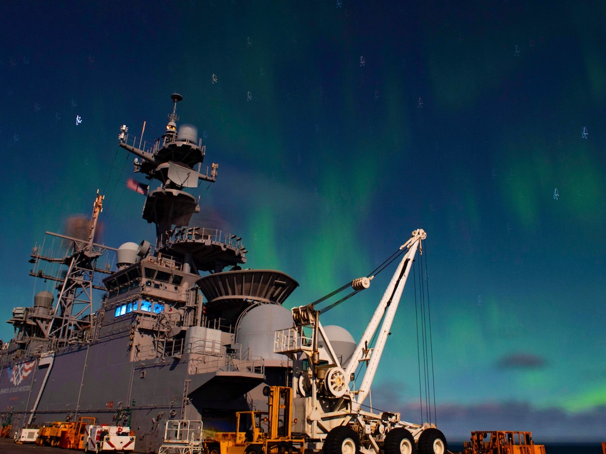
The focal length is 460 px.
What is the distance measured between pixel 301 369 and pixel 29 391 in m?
38.6

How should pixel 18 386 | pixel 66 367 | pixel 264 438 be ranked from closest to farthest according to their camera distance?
pixel 264 438
pixel 66 367
pixel 18 386

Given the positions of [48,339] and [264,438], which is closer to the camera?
[264,438]

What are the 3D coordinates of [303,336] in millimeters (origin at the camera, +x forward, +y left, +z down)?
(23485, -32, 5550)

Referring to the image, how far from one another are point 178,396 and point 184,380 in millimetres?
1145

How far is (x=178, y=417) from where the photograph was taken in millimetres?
28096

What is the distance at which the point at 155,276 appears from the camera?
123ft

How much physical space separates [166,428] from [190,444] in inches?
64.9

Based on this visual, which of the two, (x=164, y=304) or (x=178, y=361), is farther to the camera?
(x=164, y=304)

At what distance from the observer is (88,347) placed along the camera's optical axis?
131 feet

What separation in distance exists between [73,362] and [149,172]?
19.1 metres

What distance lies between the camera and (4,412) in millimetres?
52208

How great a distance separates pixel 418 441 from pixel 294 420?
6340mm

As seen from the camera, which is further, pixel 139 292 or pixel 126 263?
pixel 126 263

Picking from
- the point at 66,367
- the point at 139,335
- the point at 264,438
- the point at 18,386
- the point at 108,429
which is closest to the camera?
the point at 264,438

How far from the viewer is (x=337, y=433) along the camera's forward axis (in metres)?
19.2

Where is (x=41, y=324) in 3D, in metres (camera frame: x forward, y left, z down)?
(58.80, 32.84, 12.22)

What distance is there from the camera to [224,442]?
2158cm

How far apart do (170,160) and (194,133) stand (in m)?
3.48

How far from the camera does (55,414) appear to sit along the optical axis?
136 feet

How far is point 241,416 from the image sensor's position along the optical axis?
25.9m

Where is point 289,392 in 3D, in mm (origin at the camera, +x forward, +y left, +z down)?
(21320, 604, 7625)

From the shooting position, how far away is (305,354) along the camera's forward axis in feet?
75.3
